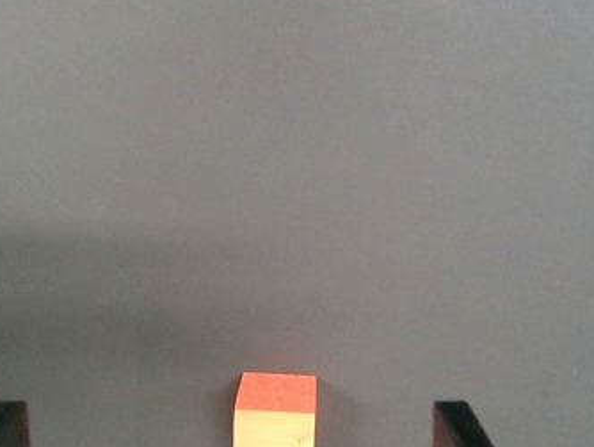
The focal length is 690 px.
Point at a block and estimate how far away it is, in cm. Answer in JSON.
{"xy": [276, 406], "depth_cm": 51.5}
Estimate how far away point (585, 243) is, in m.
0.524
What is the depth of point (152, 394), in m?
0.574
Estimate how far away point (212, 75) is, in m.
0.522
